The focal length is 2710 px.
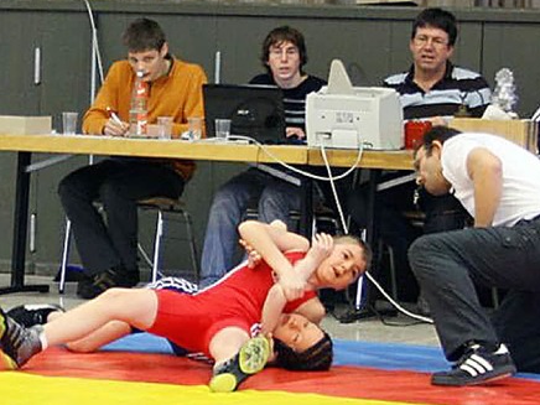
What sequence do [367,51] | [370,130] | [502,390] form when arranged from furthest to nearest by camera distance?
1. [367,51]
2. [370,130]
3. [502,390]

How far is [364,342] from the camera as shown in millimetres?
11408

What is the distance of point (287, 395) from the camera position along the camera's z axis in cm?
869

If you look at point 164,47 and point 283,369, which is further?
point 164,47

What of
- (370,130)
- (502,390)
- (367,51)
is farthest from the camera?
(367,51)

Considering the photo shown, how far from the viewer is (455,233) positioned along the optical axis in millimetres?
9655

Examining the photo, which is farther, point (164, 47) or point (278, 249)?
point (164, 47)

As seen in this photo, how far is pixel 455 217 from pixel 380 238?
601 millimetres

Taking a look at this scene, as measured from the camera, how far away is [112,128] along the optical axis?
1332 cm

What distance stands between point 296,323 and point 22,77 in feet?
21.0

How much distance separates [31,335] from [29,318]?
0.82 m

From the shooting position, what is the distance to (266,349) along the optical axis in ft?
29.3

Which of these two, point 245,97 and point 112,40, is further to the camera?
point 112,40

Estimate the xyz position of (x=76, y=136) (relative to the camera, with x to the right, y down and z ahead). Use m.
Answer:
(-0.94, -0.32, 13.06)

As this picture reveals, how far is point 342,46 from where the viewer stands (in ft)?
48.7

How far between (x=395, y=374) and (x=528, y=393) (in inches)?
29.0

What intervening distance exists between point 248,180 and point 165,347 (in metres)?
3.13

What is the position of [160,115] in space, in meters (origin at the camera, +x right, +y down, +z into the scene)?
(-0.57, -0.45, 13.99)

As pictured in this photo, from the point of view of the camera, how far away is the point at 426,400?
346 inches

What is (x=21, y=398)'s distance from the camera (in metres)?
8.26

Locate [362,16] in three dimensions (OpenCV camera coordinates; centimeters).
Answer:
(50, -101, 1474)

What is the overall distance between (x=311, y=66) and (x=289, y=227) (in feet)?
5.80

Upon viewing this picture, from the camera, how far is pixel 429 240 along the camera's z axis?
9.61 meters
